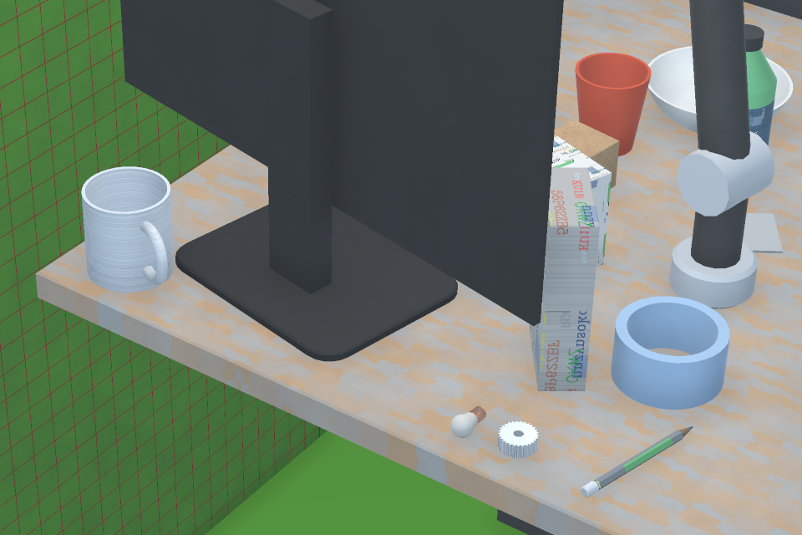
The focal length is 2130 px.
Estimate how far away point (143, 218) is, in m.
1.839
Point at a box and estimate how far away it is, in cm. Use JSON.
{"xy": [567, 283], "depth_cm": 171.0}
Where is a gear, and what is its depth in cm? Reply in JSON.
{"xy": [518, 440], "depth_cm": 169.7}
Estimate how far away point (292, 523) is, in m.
2.988
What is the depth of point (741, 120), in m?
1.797
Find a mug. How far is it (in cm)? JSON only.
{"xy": [128, 229], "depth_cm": 184.0}
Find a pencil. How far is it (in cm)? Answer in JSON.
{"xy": [633, 462], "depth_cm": 168.5}
